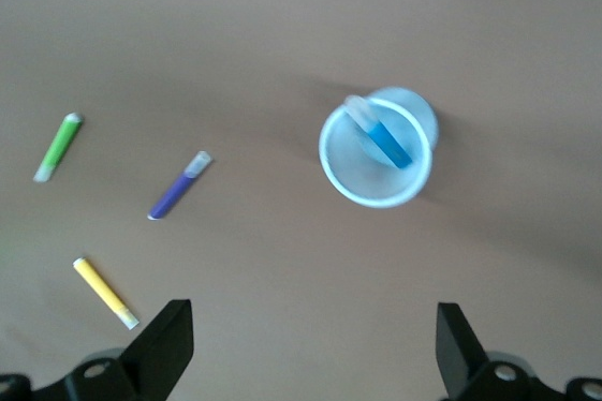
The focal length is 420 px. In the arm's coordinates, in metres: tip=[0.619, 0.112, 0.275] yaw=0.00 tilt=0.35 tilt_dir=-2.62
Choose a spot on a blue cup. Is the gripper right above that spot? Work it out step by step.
Blue cup: pixel (376, 161)
Where the gripper would land: (414, 146)
Gap right in the image ≈ -0.039 m
Gap up in the image ≈ -0.019 m
Image right, in the arm's axes = (cos(yaw), sin(yaw)) = (cos(0.00), sin(0.00)) = (1.000, 0.000)
Image up, in the arm's axes = (-sin(yaw), cos(yaw)) = (0.000, 1.000)
Move = gap right × image right + gap up × image up = -0.039 × (1.000, 0.000) + (-0.019) × (0.000, 1.000) = (-0.039, -0.019) m
New position = tip + move = (0.619, 0.112) + (-0.039, -0.019) = (0.580, 0.093) m
Distance to move = √((-0.039)² + (-0.019)²) = 0.043 m
Lined up (within 0.02 m)? 0.043 ≥ 0.02, so no
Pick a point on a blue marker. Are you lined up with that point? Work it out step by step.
Blue marker: pixel (383, 139)
Where the gripper would land: (414, 146)
Gap right in the image ≈ -0.018 m
Gap up in the image ≈ 0.020 m
Image right, in the arm's axes = (cos(yaw), sin(yaw)) = (cos(0.00), sin(0.00)) = (1.000, 0.000)
Image up, in the arm's axes = (-sin(yaw), cos(yaw)) = (0.000, 1.000)
Move = gap right × image right + gap up × image up = -0.018 × (1.000, 0.000) + 0.020 × (0.000, 1.000) = (-0.018, 0.020) m
New position = tip + move = (0.619, 0.112) + (-0.018, 0.020) = (0.601, 0.132) m
Distance to move = √((-0.018)² + 0.020²) = 0.027 m
Lined up (within 0.02 m)? 0.027 ≥ 0.02, so no
